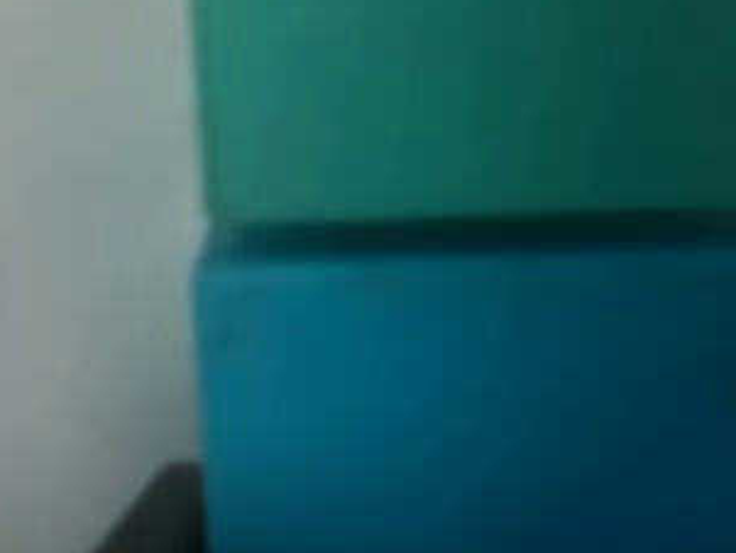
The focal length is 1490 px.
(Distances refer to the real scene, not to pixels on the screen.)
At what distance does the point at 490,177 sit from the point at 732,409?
27mm

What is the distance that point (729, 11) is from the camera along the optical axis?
11.2 centimetres

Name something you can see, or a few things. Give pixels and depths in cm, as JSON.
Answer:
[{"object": "blue block", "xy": [497, 485], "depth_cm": 12.1}]

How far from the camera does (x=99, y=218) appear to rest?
140 mm

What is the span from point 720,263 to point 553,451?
0.020 metres

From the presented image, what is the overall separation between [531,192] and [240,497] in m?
0.034

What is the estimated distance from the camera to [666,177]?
0.381ft

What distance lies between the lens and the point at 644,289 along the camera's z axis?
0.117 meters

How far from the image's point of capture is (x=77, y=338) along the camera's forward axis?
14.5 cm

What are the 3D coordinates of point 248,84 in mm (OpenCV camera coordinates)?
(-9, -15, 113)

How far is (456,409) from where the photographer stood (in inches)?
4.71

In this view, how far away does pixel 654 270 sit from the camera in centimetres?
11.6

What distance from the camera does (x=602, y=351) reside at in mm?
118

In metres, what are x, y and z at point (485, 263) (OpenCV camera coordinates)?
(0.009, -0.001, 0.116)

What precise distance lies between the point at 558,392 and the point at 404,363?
13 mm
